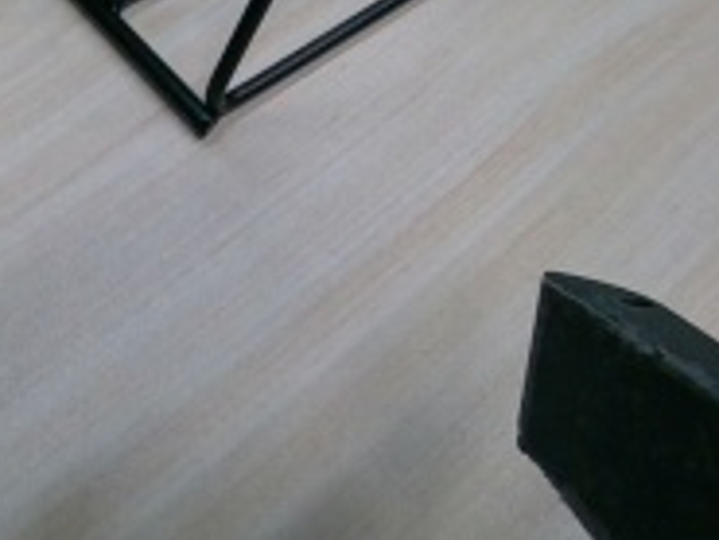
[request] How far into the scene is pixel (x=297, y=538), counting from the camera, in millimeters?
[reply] about 128 mm
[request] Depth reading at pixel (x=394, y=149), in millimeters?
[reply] about 164 mm
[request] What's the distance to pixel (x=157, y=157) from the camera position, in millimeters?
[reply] about 152 mm
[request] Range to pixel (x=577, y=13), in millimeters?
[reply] about 189 mm
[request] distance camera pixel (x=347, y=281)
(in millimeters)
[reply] about 149 mm
